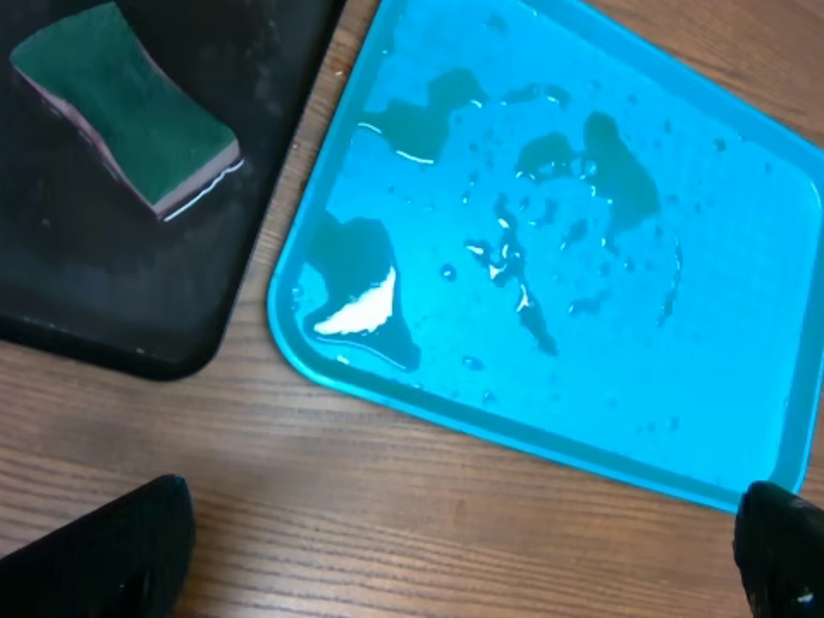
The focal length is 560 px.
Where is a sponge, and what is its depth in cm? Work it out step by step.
Location: (166, 147)
Edges: (90, 140), (162, 73)
Span in the image = sqrt((162 - 90)**2 + (140 - 73)**2) = 98 px
True span ~ 4.8 cm
Distance = focal length * true span / span in the image = 560 * 4.8 / 98 = 27.4 cm
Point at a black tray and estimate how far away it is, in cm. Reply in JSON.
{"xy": [52, 267], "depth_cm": 27.6}
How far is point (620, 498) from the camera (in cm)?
38.6
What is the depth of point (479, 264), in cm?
35.7
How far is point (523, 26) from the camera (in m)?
0.382
